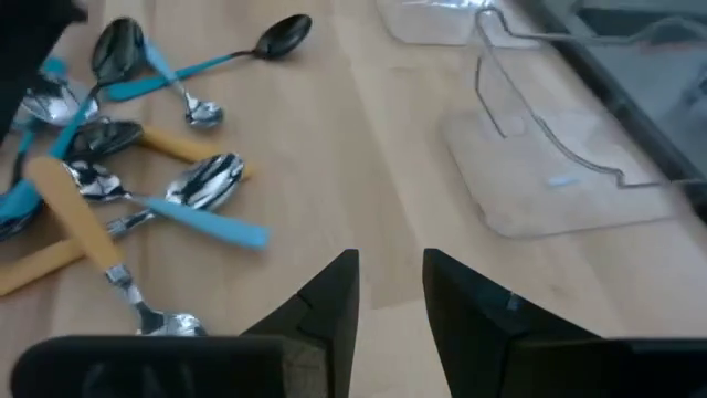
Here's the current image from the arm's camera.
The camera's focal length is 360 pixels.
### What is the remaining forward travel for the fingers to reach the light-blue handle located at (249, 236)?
Still 11.5 cm.

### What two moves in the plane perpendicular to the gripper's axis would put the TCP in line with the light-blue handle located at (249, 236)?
You'd move 8.0 cm left and 4.8 cm down.

